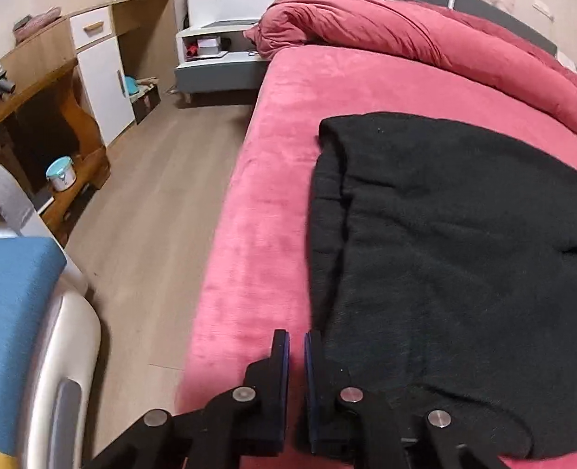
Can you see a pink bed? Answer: Yep.
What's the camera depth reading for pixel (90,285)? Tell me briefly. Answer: Close to 709 mm.
